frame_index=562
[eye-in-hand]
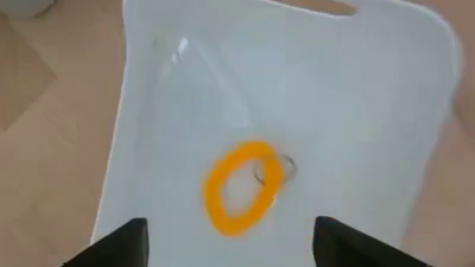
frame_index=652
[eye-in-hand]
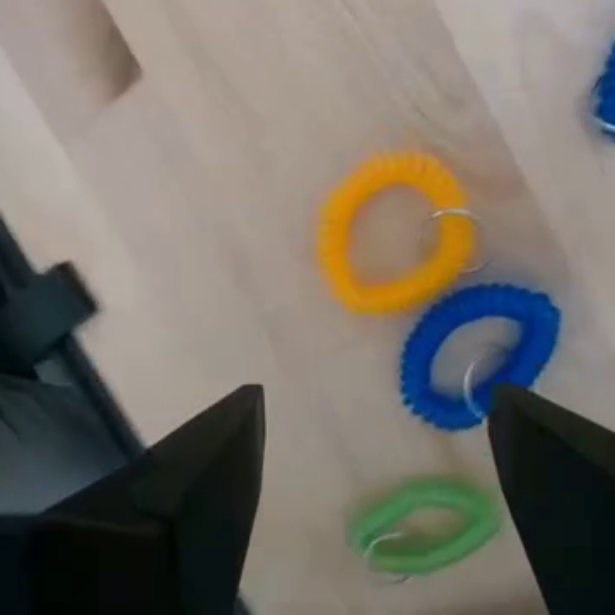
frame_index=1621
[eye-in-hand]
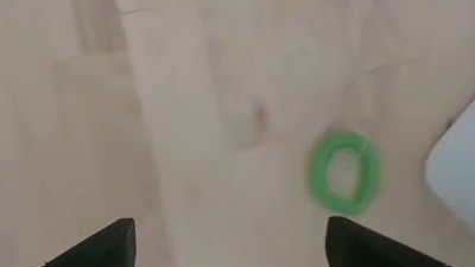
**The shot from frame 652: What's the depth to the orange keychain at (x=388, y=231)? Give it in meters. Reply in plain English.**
From the lens, the orange keychain at (x=388, y=231) is about 0.177 meters away.

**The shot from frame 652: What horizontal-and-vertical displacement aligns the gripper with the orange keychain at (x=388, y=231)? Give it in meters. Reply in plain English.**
The gripper is lined up with the orange keychain at (x=388, y=231) once it moves 0.011 meters to the right and 0.017 meters up.

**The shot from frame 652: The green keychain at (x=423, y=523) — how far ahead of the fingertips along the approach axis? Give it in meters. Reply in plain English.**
Projected onto the approach axis, the distance from the fingertips to the green keychain at (x=423, y=523) comes to 0.066 meters.

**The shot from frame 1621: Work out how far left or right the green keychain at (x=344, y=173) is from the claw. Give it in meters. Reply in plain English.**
To line the gripper up with the green keychain at (x=344, y=173), it needs to move 0.089 meters to the right.

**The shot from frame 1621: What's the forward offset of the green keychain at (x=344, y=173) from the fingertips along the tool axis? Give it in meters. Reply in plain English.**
The along-axis distance from the fingertips to the green keychain at (x=344, y=173) works out to 0.137 meters.

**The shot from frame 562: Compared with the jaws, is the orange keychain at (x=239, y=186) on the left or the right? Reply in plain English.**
To bring the tool in line with the orange keychain at (x=239, y=186), nudge it right.

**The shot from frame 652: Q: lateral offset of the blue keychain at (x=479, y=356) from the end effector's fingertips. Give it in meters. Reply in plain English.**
The lateral shift required before the jaws line up with the blue keychain at (x=479, y=356) is 0.041 meters to the right.

